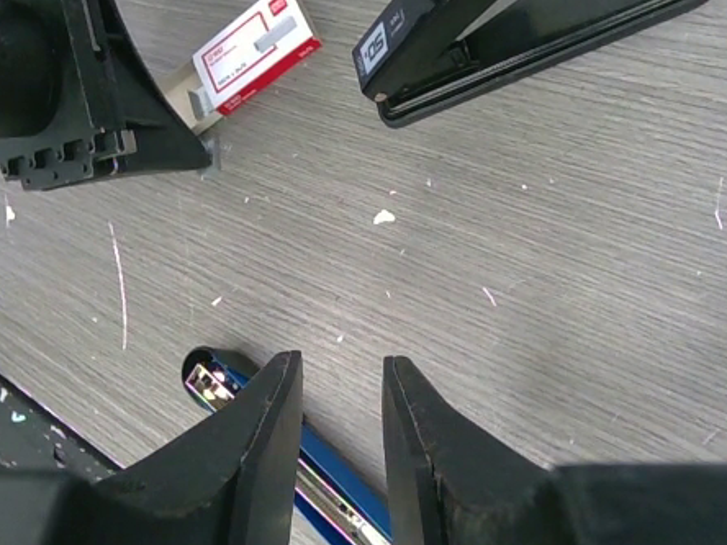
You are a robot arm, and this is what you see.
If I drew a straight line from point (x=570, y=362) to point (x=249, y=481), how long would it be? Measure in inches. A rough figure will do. Around 9 in.
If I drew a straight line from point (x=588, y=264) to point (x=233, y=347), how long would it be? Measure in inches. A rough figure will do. Around 7 in.
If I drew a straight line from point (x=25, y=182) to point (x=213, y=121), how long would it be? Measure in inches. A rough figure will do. Around 4 in.
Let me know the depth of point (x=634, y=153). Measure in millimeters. Around 270 mm.
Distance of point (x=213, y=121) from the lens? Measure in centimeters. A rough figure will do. Around 37 cm.
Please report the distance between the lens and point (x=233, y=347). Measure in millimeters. Around 345 mm.
